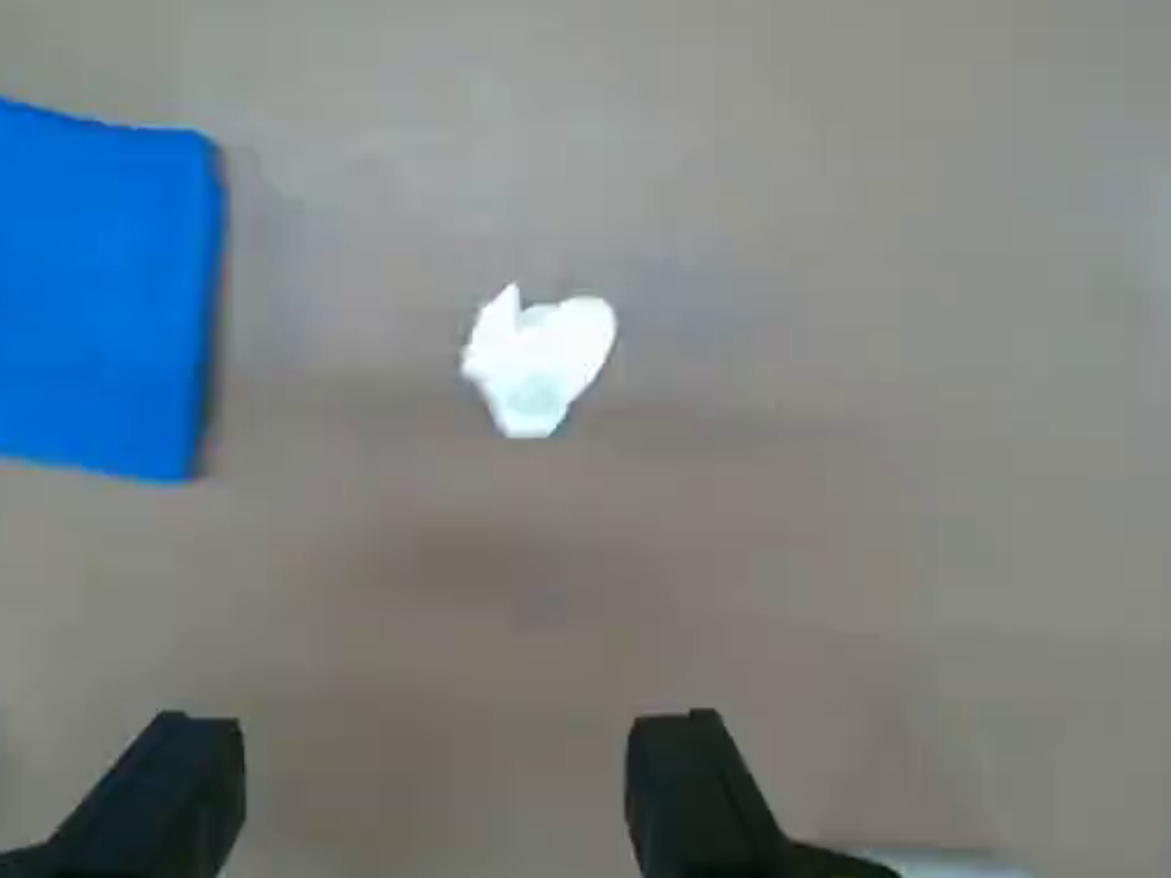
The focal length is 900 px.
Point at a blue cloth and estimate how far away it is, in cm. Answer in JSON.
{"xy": [33, 296], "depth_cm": 47.2}
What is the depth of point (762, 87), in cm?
47.6
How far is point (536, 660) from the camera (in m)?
0.54
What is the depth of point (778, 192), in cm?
48.7
